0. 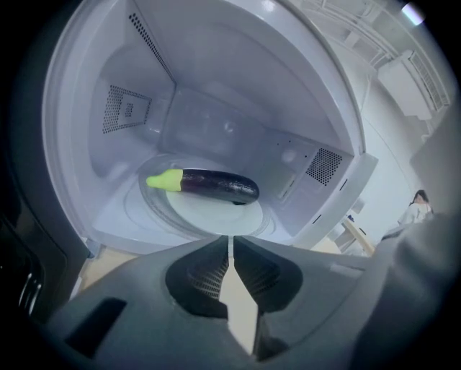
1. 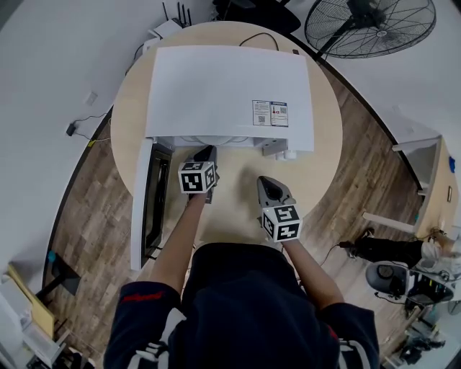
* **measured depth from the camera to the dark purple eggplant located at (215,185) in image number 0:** 166 millimeters
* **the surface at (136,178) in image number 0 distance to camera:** 134 millimeters
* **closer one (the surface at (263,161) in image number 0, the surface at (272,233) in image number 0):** the surface at (272,233) in image number 0
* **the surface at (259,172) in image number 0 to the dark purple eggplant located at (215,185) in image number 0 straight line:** 166 millimeters
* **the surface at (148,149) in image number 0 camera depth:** 201 millimeters
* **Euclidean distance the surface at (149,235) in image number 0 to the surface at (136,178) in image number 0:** 98 millimeters
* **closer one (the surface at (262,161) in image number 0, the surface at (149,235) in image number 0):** the surface at (149,235) in image number 0
